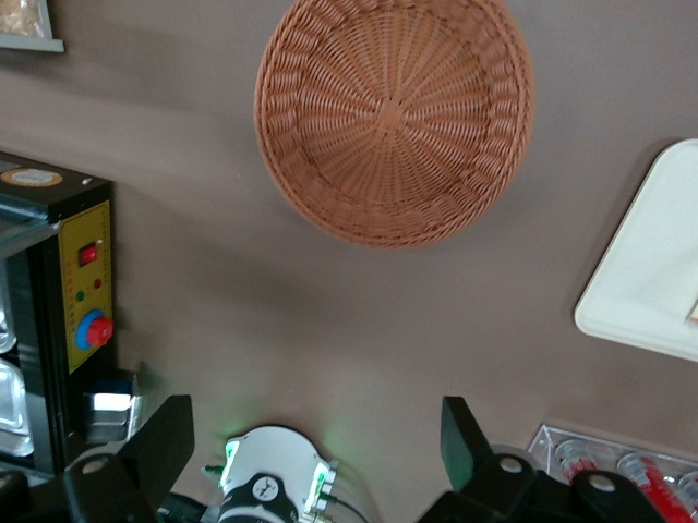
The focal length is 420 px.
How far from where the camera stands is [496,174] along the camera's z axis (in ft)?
1.516

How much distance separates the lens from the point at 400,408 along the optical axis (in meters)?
0.681

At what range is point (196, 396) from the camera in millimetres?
723

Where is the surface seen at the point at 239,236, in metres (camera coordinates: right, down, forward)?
(-0.155, -0.042, 0.584)

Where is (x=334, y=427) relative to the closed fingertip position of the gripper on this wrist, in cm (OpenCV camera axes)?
(-1.8, 22.0, 55.3)

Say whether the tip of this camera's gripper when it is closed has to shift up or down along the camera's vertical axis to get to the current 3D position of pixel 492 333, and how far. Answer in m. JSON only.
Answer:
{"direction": "down", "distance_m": 0.043}

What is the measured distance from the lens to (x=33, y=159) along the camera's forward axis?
565 millimetres

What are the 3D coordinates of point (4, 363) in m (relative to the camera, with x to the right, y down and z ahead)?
(-0.480, 0.133, 0.582)

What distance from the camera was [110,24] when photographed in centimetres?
48.7

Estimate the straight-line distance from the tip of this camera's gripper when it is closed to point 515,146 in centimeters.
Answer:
37.6

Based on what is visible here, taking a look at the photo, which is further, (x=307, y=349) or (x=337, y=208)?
(x=307, y=349)

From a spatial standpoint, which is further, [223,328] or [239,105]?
[223,328]

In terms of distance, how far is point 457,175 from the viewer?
502 mm

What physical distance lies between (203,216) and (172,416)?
1.585 ft

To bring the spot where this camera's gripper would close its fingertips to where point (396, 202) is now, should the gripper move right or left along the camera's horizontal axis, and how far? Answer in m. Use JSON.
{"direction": "right", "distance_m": 0.067}

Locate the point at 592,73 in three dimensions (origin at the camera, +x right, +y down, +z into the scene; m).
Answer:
(0.259, -0.208, 0.451)

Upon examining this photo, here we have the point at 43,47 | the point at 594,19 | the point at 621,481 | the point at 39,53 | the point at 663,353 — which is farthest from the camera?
the point at 663,353

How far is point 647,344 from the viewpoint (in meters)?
0.576

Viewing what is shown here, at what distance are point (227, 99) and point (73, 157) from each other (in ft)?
0.772

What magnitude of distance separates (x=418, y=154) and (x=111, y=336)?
0.562 metres

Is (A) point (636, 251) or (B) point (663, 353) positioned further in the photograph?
(B) point (663, 353)

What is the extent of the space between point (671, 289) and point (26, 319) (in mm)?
817

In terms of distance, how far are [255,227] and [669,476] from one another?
2.446 ft

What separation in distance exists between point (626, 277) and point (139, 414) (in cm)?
76.4

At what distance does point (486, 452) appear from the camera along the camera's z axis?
0.115 metres

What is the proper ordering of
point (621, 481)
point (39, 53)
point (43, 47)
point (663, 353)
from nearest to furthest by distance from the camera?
point (621, 481) → point (43, 47) → point (39, 53) → point (663, 353)

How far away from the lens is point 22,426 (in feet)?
2.116
